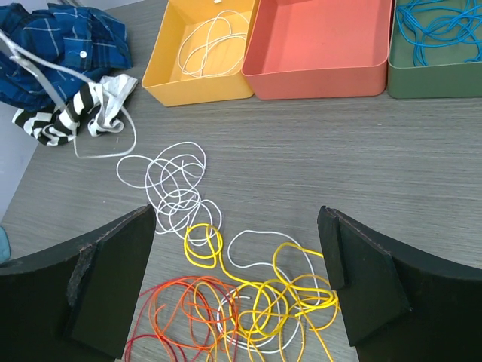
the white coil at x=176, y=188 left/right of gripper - left
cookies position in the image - not in the image
